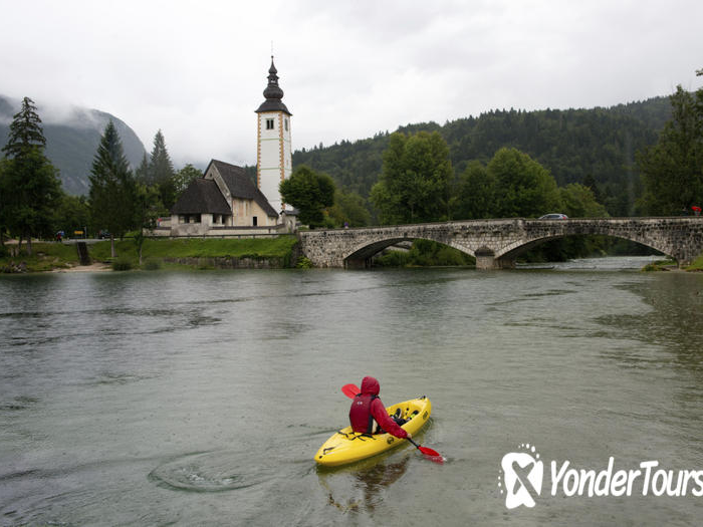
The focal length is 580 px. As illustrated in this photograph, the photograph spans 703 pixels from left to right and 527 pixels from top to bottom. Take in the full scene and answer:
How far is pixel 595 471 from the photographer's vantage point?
25.8 feet

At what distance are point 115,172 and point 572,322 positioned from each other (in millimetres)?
71151

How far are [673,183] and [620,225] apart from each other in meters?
11.0

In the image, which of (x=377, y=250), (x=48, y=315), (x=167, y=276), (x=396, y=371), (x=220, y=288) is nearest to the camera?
(x=396, y=371)

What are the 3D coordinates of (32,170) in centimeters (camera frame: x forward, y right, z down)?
(6296, -3428, -1004)

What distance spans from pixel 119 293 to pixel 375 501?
31952 mm

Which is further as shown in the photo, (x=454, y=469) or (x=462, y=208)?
(x=462, y=208)

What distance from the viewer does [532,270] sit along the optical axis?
178ft

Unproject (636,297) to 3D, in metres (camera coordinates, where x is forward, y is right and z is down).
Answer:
(27.75, 13.54, 1.62)

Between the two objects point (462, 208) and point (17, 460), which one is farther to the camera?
point (462, 208)

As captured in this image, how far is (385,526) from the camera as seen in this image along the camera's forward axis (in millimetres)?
6514

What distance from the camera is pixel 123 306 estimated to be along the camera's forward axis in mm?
28805

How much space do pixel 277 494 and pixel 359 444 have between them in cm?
145

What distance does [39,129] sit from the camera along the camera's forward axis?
216ft

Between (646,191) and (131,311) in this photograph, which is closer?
(131,311)

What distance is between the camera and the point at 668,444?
8.68 meters

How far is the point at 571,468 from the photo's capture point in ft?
26.2

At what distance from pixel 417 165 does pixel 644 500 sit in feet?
224

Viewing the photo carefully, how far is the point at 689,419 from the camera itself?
9785mm

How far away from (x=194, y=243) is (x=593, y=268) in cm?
4382

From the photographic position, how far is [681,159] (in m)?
52.7

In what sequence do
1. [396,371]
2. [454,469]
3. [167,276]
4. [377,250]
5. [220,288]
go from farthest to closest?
[377,250], [167,276], [220,288], [396,371], [454,469]

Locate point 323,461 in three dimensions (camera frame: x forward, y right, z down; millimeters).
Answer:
(8064, -381, 2729)
